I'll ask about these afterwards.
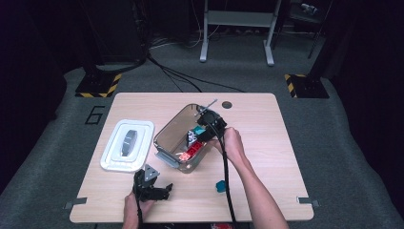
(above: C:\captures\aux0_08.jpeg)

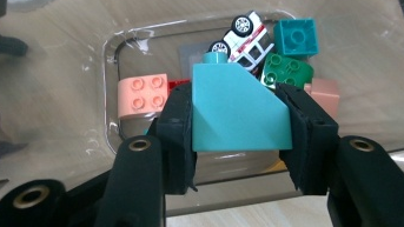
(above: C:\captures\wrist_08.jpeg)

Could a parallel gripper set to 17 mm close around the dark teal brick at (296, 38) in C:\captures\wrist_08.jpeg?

no

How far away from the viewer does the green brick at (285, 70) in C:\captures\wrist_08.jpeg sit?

~218 mm

